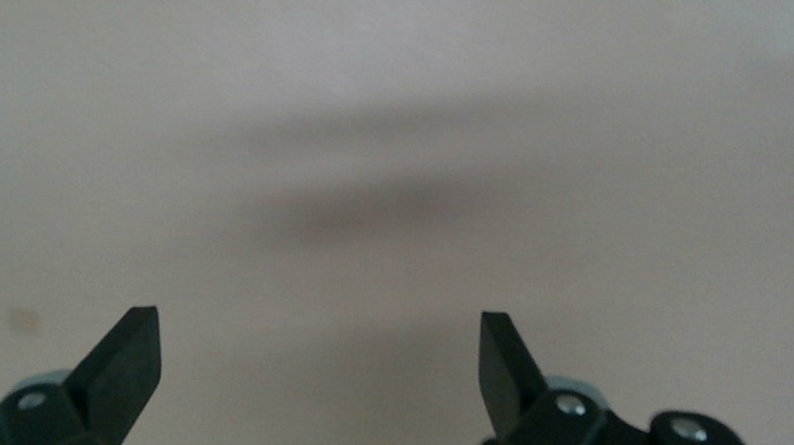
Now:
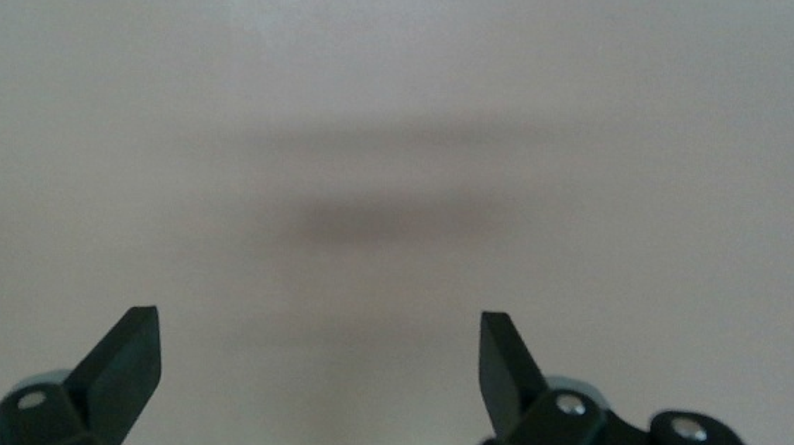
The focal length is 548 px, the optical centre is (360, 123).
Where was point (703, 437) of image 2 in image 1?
on the gripper
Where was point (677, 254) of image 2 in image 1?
[782, 388]
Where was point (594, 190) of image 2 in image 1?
[686, 329]
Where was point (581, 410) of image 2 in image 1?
on the gripper
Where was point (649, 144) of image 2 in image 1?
[740, 277]
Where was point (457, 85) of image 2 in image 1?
[536, 234]
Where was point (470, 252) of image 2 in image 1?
hidden
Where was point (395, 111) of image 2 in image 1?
[474, 266]
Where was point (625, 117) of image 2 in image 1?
[712, 251]
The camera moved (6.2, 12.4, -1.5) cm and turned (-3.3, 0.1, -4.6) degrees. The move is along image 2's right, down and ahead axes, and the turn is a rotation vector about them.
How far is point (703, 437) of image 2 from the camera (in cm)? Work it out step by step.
Same point in image 1: it moves with the camera, so can't triangulate
Estimated depth: about 9.2 cm
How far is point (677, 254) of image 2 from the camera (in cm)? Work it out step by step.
Same point in image 1: (782, 388)
Lens distortion: small
Without the rotation = (782, 388) rotated by (3.3, -0.1, 4.6) degrees = (748, 381)
Disparity in y = 381 - 254 = 127 px
Pixels from centre = 381 - 123 = 258 px
Depth = (focal length * move down - pixels from centre * move ahead) / disparity = (548 * 12.4 - 258 * (-1.5)) / 127 = (6795.2 - (-387)) / 127 = 7182.2 / 127 = 56.6 cm
